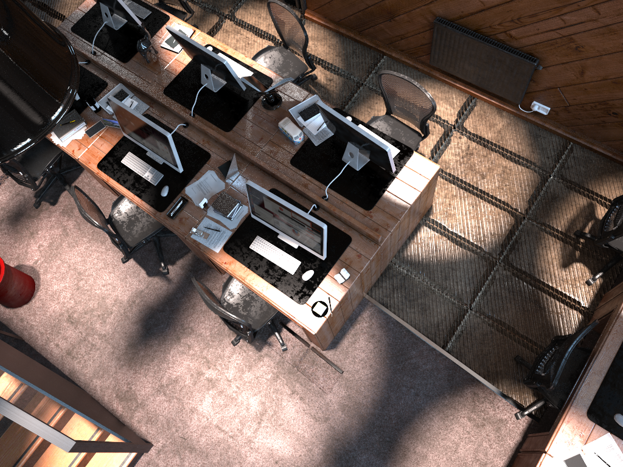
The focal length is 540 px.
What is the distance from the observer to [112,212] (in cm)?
497

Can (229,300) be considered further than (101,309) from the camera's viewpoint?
No

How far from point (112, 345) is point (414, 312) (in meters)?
2.78

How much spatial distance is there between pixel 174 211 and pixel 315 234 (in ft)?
4.53

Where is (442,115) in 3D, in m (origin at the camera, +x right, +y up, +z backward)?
(1.34, 1.21, -5.51)

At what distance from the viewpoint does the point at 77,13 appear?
5634 millimetres

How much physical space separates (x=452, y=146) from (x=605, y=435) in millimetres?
2891

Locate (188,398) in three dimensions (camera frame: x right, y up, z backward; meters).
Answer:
(-1.08, -1.45, -4.73)

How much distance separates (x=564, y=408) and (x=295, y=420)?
209 centimetres

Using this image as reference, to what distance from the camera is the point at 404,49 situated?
5700mm

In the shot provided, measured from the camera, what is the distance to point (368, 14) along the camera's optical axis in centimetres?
558

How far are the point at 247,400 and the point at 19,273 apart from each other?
2.51 m

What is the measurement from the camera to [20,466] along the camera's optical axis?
4.04 m

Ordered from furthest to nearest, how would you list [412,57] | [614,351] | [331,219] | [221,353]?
[412,57] → [221,353] → [331,219] → [614,351]

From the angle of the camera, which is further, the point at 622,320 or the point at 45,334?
the point at 45,334

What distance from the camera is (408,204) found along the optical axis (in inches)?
173

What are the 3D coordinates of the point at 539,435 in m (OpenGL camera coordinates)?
(1.68, -1.49, -3.97)

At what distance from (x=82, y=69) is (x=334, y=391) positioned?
393 cm

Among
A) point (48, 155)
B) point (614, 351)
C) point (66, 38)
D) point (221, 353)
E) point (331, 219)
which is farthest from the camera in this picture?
point (48, 155)

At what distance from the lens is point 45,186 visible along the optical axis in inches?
222

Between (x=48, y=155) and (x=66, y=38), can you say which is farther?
(x=48, y=155)

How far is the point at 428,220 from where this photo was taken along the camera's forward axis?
510 centimetres

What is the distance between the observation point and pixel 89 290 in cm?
522
